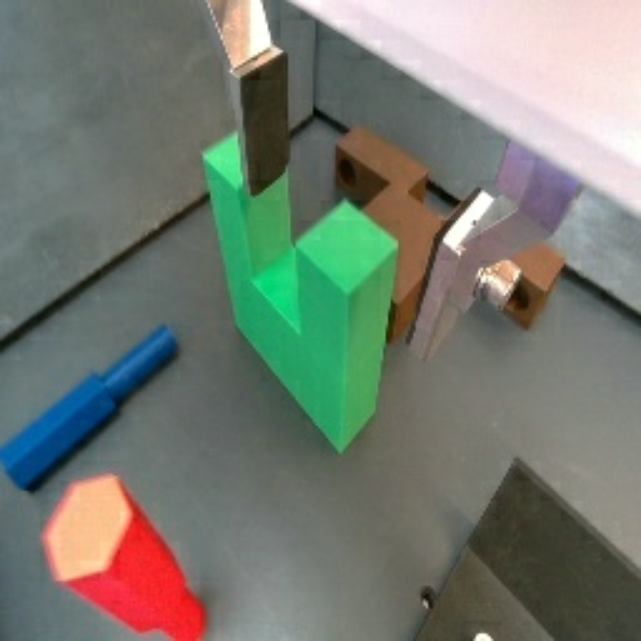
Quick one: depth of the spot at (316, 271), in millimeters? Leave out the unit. 157
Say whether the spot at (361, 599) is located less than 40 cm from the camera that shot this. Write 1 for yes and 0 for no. 1
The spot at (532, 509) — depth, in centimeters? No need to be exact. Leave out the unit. 17
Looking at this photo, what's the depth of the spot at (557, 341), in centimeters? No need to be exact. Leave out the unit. 26
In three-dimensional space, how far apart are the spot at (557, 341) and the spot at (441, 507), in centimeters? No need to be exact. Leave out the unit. 12
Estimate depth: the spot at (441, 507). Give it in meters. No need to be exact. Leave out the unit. 0.21
